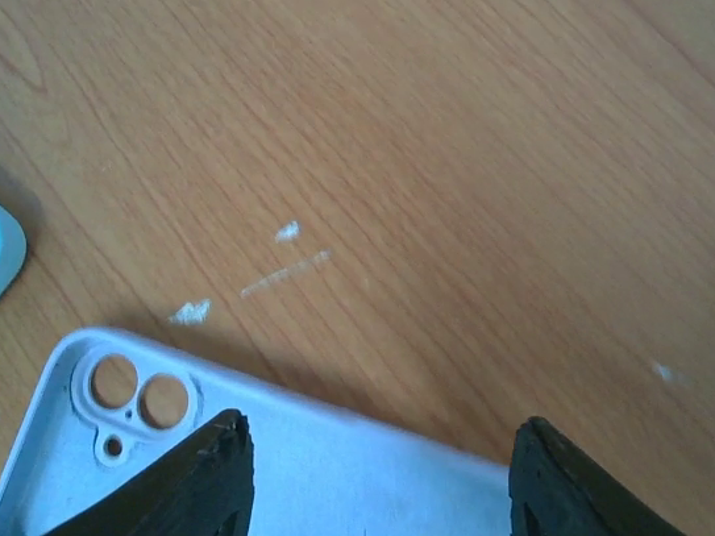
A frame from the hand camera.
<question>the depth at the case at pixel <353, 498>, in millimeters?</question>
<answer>143 mm</answer>
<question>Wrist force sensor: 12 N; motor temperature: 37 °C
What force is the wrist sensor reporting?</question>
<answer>The wrist force sensor is reporting 12 N.</answer>
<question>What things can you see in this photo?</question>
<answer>Pale blue phone case, black gripper fingers, wood-grain surface, part of a teal object</answer>
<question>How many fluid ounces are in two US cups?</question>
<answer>16 fluid ounces</answer>
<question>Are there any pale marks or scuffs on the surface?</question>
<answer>Yes, a few pale marks.</answer>
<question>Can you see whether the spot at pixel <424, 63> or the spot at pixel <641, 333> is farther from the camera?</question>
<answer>The spot at pixel <424, 63></answer>
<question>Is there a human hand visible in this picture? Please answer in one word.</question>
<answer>No</answer>
